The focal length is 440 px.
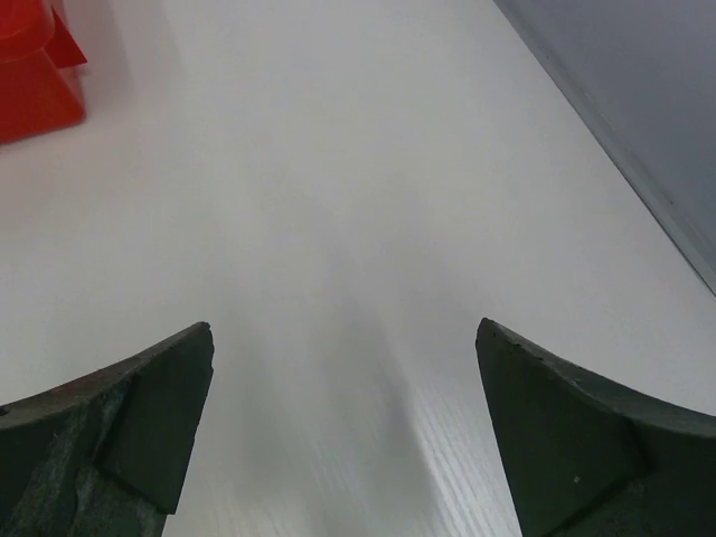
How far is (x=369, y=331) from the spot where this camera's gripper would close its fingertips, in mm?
89

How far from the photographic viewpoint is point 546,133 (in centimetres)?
29.7

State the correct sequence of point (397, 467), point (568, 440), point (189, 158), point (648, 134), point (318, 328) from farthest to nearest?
point (648, 134) → point (189, 158) → point (318, 328) → point (397, 467) → point (568, 440)

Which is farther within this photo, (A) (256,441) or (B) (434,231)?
(B) (434,231)

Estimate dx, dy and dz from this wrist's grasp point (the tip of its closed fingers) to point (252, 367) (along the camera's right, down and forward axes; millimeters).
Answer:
(-51, 29, 77)

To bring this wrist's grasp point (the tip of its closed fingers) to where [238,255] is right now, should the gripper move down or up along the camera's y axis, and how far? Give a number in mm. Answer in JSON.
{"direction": "up", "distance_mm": 30}

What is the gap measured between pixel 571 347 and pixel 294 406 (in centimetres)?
15.2

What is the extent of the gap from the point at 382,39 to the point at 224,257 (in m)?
0.20

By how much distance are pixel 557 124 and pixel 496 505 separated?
0.24 metres

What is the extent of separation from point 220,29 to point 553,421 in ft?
1.12

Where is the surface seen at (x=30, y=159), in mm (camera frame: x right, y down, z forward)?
(-204, -70, 270)

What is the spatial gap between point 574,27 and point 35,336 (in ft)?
1.38

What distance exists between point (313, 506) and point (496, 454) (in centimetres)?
9.1

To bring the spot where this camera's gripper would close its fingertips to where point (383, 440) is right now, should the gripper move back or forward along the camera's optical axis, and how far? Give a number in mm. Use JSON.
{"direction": "forward", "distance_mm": 66}

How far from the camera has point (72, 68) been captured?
11.81 inches

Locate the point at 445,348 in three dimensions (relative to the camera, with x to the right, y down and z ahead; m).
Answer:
(0.047, 0.041, 0.234)

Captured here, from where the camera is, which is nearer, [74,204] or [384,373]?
[384,373]

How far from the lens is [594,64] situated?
0.33m

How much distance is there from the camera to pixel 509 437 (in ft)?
0.39

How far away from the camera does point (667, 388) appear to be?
0.23 m

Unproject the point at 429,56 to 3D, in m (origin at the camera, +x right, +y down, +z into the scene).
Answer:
(0.052, -0.159, 0.321)

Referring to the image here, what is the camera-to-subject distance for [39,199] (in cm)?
25.9

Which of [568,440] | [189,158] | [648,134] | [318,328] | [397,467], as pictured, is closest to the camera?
[568,440]

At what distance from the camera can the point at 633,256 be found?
26.4cm

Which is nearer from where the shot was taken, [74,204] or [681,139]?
[74,204]

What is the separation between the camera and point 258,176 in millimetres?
272

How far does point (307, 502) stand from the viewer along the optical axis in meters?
0.20
